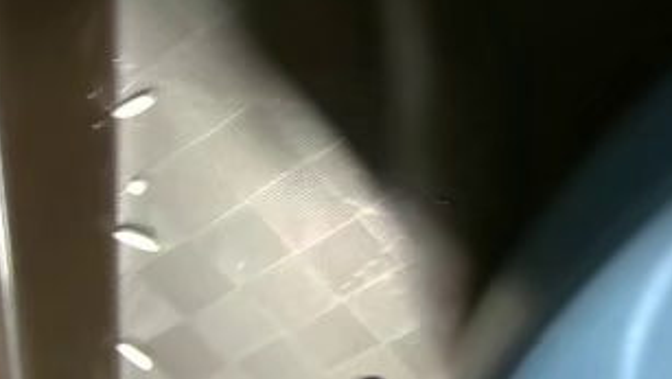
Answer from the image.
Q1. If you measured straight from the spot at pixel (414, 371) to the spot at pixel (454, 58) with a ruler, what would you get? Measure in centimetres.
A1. 6.1

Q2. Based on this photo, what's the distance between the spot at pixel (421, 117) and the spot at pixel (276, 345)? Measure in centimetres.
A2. 5.2

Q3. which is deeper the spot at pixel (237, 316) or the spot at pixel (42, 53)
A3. spot at pixel (237, 316)

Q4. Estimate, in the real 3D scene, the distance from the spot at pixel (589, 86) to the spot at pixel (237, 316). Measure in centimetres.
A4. 7.1

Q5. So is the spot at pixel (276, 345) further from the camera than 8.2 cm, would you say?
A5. yes

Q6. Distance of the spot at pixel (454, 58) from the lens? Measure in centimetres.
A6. 10.0

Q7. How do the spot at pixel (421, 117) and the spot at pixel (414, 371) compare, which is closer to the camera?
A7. spot at pixel (421, 117)

